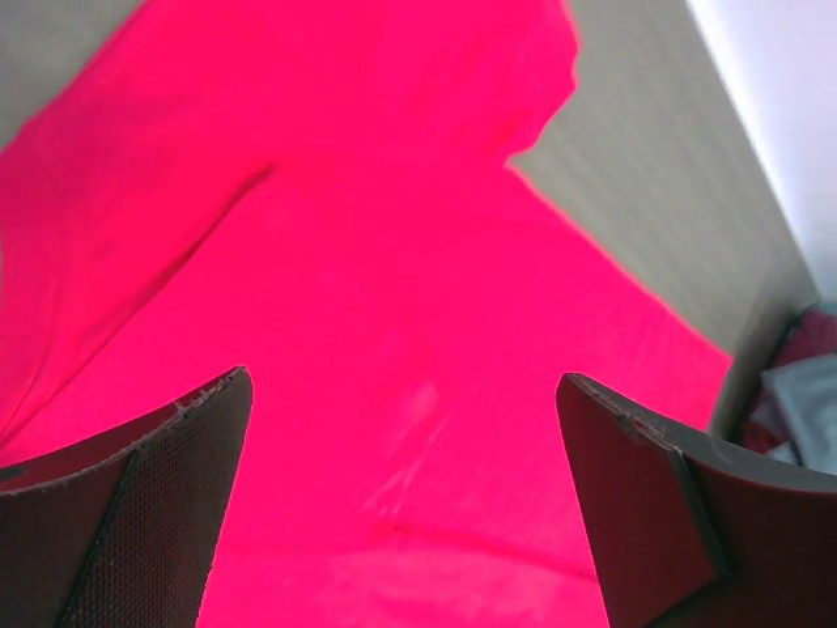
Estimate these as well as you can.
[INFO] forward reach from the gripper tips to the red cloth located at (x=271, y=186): 12 cm
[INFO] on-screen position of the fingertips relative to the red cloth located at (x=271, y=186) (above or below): below
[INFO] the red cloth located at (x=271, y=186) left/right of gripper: left
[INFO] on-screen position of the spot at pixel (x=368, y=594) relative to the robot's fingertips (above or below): below
